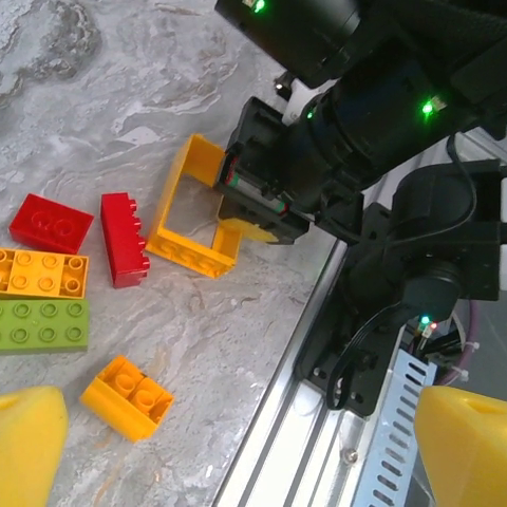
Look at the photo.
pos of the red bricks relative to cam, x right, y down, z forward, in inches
(-3.1, -0.4, 11.5)
